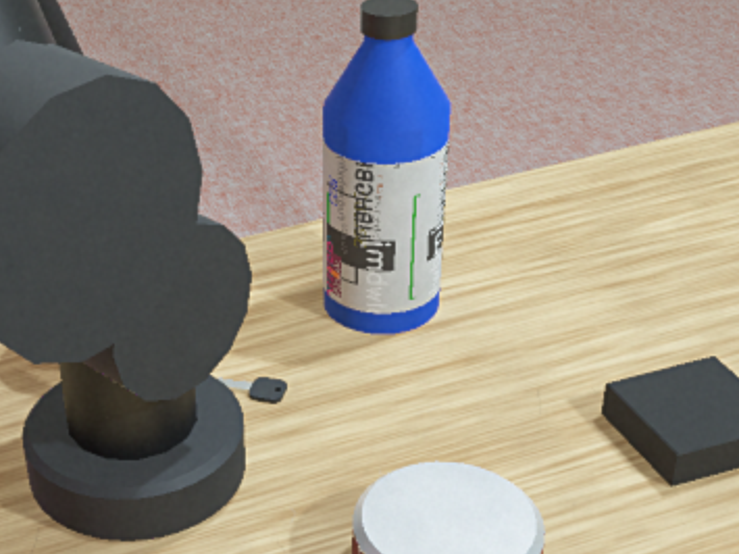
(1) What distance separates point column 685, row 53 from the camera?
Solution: about 2706 mm
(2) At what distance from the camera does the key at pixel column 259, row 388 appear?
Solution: about 730 mm
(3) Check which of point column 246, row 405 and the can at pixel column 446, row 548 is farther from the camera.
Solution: point column 246, row 405
